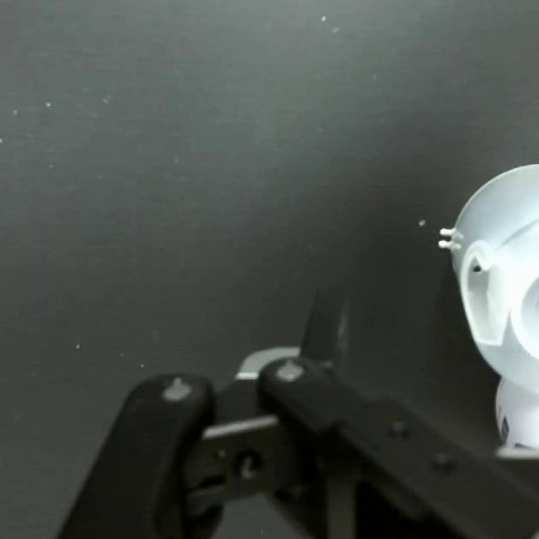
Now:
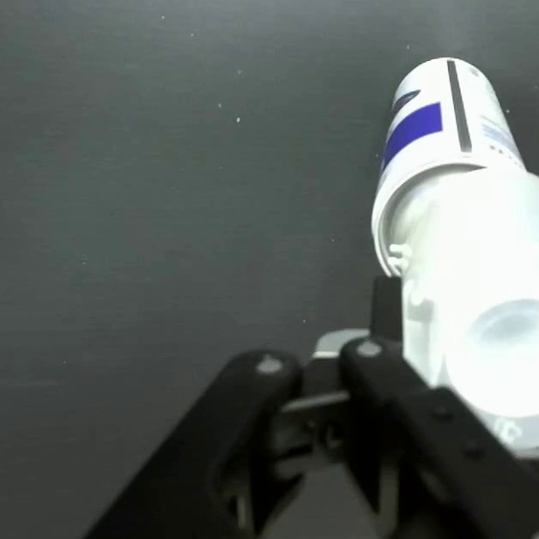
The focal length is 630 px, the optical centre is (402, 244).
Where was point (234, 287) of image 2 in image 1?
out of view
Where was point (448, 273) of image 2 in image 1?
moved
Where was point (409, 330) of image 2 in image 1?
moved
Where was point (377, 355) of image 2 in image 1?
on the gripper
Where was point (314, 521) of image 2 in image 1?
out of view
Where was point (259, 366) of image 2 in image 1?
on the gripper
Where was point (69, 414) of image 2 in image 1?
out of view
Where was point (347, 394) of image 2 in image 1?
on the gripper
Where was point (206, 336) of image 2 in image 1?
out of view
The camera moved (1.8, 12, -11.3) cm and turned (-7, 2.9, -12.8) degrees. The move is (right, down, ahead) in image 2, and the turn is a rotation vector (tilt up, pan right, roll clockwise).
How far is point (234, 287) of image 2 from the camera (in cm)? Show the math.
In image 1: out of view, so can't triangulate
Depth by eye ≈ 43.1 cm
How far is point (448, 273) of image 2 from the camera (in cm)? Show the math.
In image 1: it moved, so can't triangulate
Depth by eye ≈ 15.8 cm
